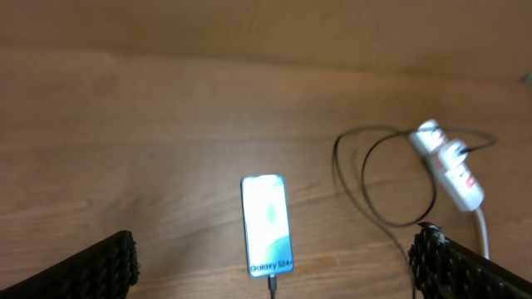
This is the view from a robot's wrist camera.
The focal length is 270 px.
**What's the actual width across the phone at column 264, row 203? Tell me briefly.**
Something like 7.5 cm.

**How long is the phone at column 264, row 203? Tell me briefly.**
It comes to about 16.0 cm.

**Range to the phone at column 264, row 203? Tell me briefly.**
The depth is 45.6 cm.

